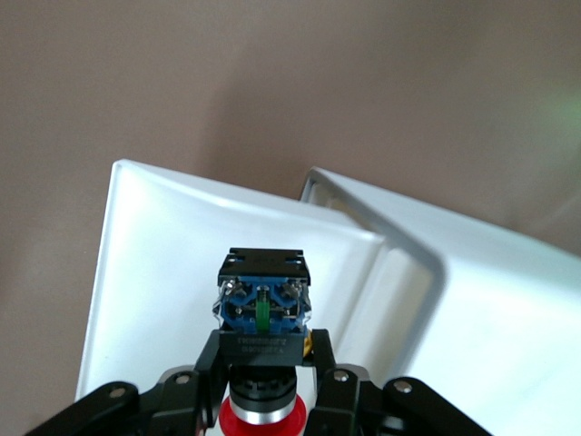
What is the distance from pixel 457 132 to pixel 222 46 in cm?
30.9

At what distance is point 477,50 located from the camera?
424 mm

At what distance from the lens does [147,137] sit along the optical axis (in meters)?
0.39

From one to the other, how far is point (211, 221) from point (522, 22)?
44.4cm

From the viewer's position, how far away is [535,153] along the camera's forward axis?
1.602ft

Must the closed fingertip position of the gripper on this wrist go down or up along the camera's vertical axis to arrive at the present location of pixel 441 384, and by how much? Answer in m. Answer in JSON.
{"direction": "down", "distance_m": 0.048}

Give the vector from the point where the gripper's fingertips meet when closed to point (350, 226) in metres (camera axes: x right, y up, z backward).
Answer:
(0.053, 0.055, -0.088)

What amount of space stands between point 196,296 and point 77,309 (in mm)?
242

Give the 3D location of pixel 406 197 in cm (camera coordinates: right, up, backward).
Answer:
(15.1, 2.9, -46.5)

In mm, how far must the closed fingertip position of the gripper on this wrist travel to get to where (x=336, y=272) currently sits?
118

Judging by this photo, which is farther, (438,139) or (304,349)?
(438,139)

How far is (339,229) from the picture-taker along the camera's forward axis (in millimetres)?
247

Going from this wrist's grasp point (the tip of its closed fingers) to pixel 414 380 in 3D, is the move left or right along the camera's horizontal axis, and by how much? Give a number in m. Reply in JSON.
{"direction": "right", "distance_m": 0.049}

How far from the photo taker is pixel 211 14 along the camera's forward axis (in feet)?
1.19

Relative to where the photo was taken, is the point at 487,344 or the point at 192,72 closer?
the point at 487,344

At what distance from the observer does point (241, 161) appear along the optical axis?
417 millimetres

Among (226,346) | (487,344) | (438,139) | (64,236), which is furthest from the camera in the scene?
(438,139)

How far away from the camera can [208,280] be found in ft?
0.97

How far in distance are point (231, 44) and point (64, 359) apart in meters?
0.45

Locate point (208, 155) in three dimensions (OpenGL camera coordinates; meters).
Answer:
(-0.098, 0.074, -0.408)

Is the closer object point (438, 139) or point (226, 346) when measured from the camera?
point (226, 346)

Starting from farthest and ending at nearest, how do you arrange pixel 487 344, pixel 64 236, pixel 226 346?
pixel 64 236 > pixel 487 344 > pixel 226 346

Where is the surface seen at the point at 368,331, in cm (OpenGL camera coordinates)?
(5.7, -8.5, -26.5)

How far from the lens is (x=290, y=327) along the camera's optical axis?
13.3 cm

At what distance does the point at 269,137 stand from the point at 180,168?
0.360 feet

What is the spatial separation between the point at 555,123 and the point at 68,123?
0.61m

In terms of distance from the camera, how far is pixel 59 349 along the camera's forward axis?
0.45 m
